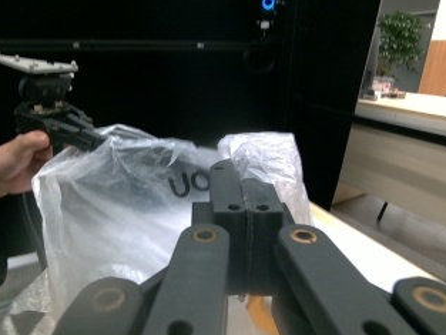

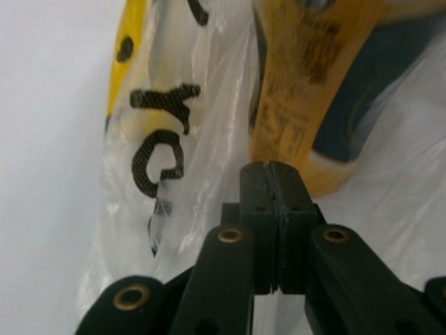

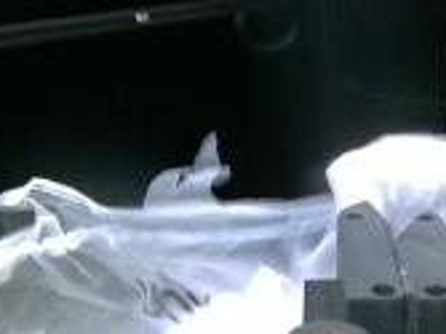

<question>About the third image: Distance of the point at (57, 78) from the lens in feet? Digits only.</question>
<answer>4.6</answer>
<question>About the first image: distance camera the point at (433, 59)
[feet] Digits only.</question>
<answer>10.9</answer>
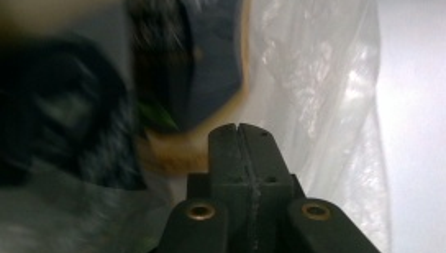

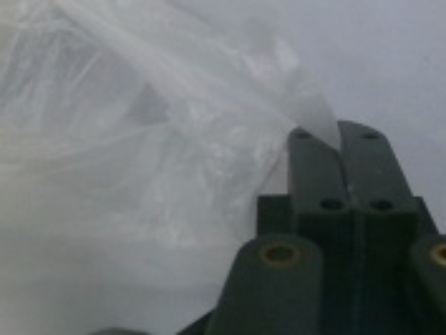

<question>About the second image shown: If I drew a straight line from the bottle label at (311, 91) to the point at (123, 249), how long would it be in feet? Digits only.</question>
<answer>0.4</answer>
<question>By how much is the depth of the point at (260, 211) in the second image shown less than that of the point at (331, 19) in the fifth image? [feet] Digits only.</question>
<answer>0.2</answer>
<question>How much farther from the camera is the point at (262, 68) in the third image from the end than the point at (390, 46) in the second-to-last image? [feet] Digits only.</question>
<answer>4.9</answer>
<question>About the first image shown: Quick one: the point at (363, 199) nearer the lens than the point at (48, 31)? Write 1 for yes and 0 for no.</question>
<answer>0</answer>
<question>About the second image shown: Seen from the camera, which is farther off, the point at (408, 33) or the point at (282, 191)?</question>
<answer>point at (282, 191)</answer>
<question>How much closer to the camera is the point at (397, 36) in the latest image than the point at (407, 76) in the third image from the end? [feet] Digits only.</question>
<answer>4.2</answer>
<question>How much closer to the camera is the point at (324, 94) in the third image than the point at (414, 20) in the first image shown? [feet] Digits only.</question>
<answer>6.3</answer>
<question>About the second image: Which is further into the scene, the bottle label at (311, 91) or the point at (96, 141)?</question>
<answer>point at (96, 141)</answer>
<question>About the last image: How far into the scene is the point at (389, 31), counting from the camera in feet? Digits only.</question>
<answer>0.4</answer>
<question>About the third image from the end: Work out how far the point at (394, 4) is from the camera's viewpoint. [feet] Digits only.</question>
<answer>4.5</answer>
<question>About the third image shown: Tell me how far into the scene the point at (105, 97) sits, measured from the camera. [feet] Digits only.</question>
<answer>4.8</answer>
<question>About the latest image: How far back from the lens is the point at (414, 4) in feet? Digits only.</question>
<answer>0.4</answer>
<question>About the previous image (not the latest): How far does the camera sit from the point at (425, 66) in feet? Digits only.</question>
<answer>0.6</answer>
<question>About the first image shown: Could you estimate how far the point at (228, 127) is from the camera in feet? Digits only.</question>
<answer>5.5</answer>
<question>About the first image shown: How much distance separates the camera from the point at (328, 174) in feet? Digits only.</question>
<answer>5.1</answer>
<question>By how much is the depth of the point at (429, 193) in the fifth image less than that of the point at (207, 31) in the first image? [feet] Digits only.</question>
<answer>4.4</answer>
